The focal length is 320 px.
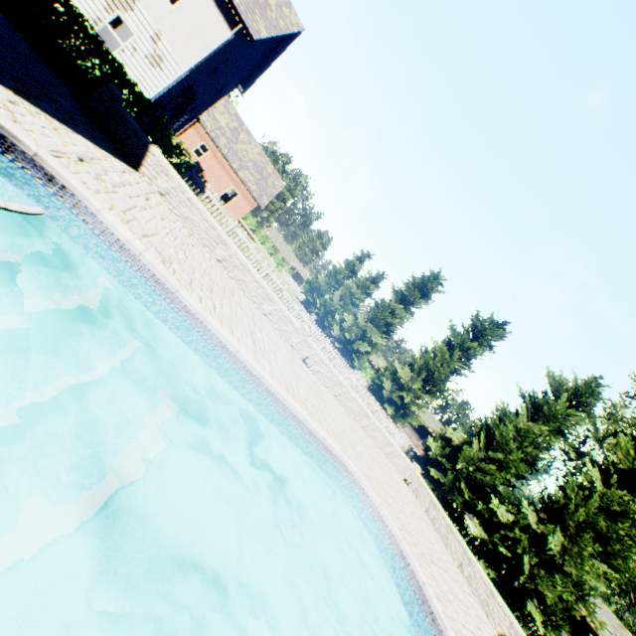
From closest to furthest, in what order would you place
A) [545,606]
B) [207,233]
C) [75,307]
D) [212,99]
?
[75,307], [207,233], [545,606], [212,99]

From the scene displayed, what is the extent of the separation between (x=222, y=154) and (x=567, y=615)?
41.6m

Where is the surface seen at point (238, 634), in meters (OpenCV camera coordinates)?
(-1.34, 5.36, 5.38)

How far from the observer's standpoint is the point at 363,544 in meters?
8.45

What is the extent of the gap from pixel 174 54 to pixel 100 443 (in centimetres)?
1755

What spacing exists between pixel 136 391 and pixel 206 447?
2.08m

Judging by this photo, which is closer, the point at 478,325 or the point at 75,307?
the point at 75,307

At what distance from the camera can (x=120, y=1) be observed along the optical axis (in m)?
13.7

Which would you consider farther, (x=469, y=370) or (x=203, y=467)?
(x=469, y=370)

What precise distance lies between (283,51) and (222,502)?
25.9 metres

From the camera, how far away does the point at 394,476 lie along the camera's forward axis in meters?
14.5

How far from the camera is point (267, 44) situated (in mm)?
19594

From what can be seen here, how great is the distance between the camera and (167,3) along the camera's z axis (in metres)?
14.1

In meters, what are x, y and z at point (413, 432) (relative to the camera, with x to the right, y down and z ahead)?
(14.67, 17.56, 48.66)

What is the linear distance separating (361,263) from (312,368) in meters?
33.8

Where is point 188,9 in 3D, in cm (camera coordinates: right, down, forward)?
(-585, -1391, 1434)

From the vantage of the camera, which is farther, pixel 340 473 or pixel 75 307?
pixel 340 473

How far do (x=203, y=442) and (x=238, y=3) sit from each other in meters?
19.0

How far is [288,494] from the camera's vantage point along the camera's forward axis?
28.0 feet

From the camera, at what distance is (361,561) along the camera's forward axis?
27.2 feet

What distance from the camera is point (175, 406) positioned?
670cm

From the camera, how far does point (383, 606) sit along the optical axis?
755 cm

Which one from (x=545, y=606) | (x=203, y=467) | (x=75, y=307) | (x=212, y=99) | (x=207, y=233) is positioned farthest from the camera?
(x=212, y=99)
